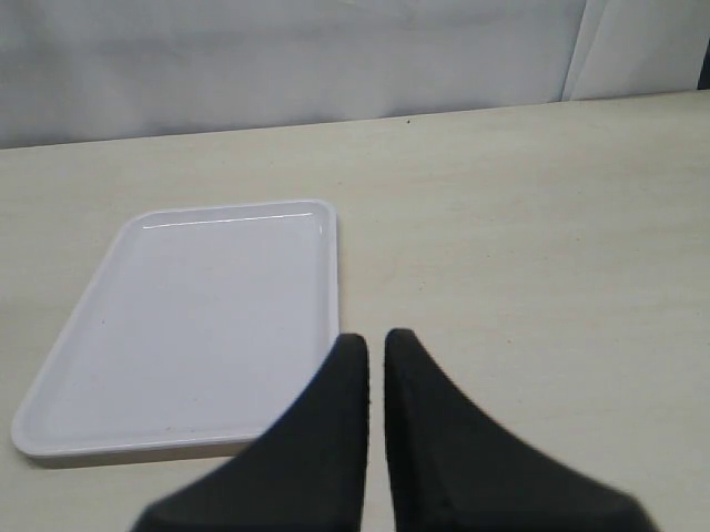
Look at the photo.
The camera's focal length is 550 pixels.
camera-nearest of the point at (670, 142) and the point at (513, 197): The point at (513, 197).
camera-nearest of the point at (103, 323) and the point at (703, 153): The point at (103, 323).
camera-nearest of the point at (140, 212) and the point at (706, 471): The point at (706, 471).
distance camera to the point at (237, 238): 50.8 cm.
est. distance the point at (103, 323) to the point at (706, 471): 40.5 cm.
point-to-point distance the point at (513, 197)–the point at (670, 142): 22.8 cm.
